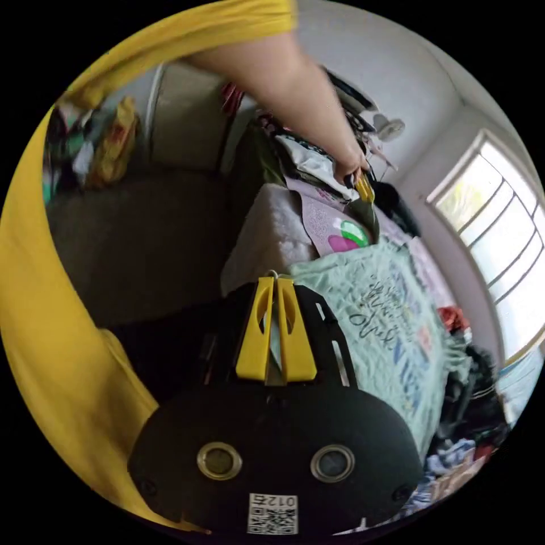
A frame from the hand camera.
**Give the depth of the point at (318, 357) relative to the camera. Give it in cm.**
~6.4cm.

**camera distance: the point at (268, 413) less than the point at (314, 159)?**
Yes.

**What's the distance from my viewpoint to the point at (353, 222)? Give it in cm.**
~53.8cm.

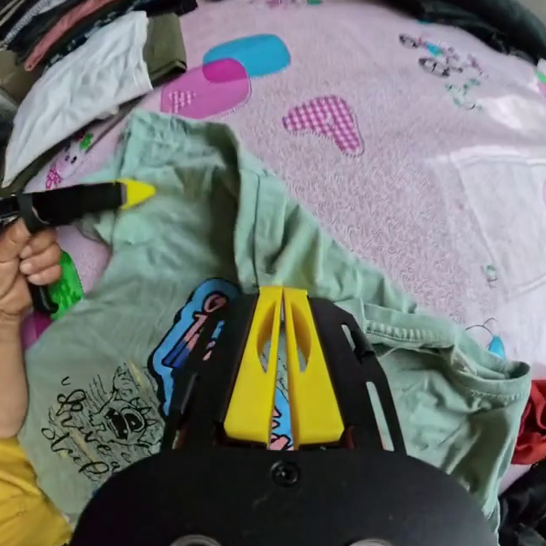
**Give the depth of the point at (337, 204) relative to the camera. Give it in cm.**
~27.4cm.

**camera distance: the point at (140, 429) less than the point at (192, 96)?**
Yes.

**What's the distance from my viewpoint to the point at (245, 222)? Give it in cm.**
~23.1cm.

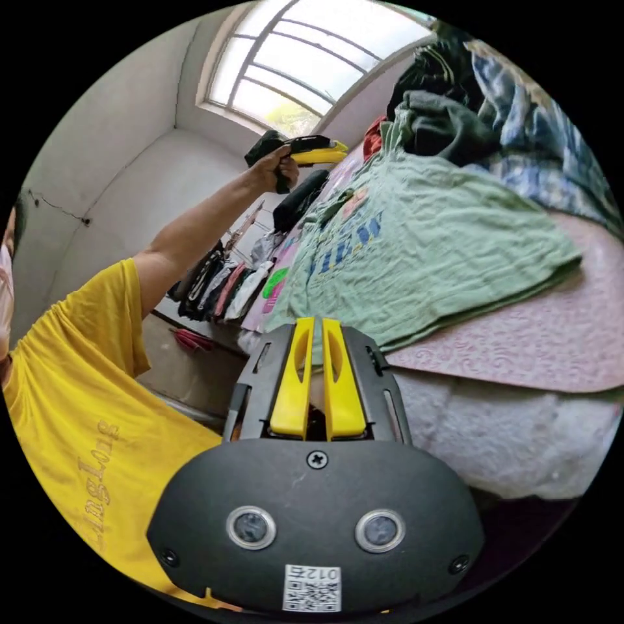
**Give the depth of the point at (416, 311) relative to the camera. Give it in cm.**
~17.5cm.

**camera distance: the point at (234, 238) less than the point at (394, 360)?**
No.

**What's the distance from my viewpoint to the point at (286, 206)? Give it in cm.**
~144.7cm.

